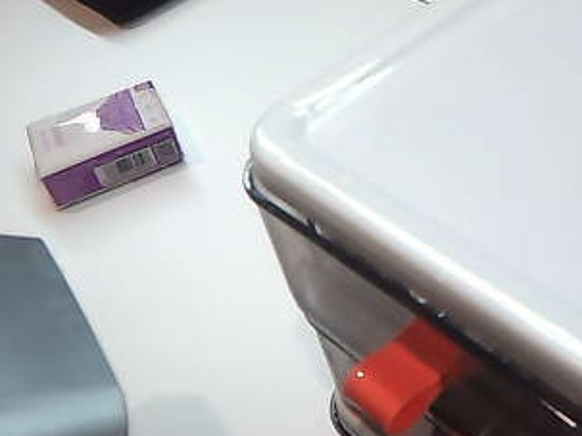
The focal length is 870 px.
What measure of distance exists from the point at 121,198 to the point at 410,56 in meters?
0.288

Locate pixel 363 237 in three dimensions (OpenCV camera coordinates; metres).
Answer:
(0.015, 0.004, 0.181)

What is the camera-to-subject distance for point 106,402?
0.129 metres

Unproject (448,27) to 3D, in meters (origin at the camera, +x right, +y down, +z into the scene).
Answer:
(0.040, -0.049, 0.226)

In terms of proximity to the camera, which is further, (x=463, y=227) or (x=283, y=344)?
(x=283, y=344)

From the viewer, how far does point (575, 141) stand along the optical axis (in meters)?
0.183

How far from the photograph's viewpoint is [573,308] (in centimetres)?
15.0

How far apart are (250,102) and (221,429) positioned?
23.2 cm

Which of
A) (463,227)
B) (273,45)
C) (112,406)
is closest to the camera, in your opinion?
(112,406)

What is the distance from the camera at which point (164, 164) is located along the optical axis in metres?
0.489

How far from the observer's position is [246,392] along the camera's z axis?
359 mm

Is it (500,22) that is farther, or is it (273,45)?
(273,45)

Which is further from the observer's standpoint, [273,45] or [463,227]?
[273,45]

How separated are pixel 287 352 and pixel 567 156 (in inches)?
8.29

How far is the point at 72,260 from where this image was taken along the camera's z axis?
0.451 m

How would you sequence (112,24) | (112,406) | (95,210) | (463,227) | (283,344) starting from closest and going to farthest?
1. (112,406)
2. (463,227)
3. (283,344)
4. (95,210)
5. (112,24)

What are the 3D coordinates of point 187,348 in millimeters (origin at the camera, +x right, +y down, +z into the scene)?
(-46, 58, 385)

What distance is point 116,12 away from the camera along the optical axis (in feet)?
2.063

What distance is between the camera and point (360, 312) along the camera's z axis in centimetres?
20.3

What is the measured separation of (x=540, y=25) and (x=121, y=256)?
0.277 m

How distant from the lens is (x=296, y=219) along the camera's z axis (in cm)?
19.9

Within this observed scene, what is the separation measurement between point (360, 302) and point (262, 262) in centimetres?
22.0
